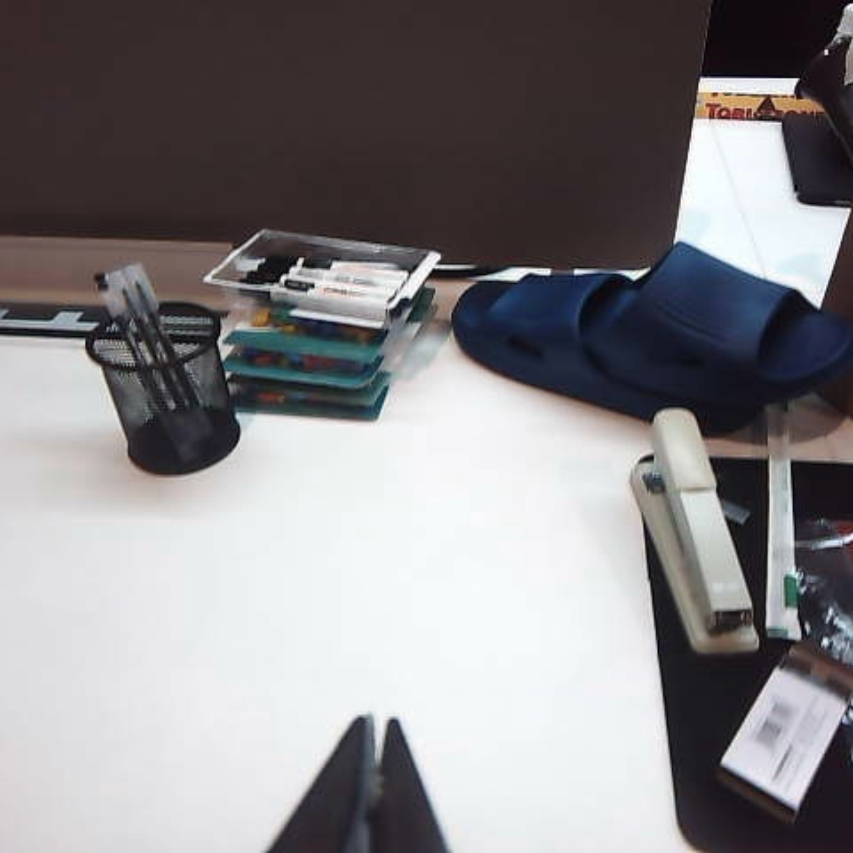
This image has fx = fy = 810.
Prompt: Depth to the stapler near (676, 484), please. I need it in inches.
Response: 19.3

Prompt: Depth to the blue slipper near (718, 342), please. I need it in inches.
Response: 22.3

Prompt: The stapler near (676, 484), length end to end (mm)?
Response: 151

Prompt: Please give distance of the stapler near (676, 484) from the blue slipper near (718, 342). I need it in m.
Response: 0.131

